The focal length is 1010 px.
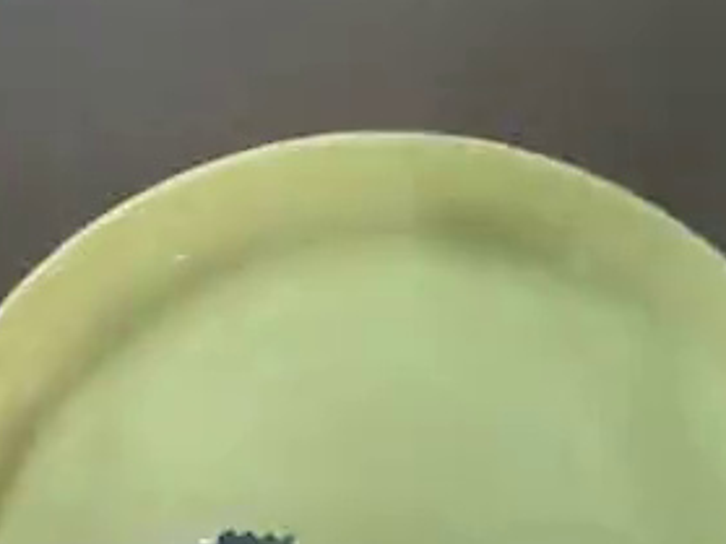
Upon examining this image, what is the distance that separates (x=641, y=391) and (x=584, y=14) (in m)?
0.078

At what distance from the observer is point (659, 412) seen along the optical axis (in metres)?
0.198

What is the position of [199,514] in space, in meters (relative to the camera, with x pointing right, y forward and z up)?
(-0.032, 0.194, -0.048)

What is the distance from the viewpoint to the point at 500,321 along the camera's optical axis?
0.200m

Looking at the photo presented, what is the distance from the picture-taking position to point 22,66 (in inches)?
8.31

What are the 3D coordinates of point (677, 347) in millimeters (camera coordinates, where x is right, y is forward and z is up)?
(58, 197, -15)

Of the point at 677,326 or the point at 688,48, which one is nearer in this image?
the point at 677,326

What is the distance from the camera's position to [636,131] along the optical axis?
0.217m

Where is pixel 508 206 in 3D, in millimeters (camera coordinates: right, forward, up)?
(26, 195, 11)

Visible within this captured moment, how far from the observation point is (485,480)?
0.199 metres

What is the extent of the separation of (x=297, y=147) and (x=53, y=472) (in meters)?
0.079

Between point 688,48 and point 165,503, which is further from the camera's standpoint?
point 688,48

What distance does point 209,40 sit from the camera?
0.214 meters

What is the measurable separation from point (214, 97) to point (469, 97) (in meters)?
0.052

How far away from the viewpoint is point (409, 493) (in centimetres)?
19.8

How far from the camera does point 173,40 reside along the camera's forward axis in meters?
0.214

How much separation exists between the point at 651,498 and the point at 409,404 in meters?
0.049

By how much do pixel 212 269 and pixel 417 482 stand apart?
5.8cm

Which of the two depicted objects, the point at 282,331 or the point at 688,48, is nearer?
the point at 282,331

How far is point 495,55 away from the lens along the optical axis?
217 millimetres

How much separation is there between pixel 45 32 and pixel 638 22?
4.79 inches
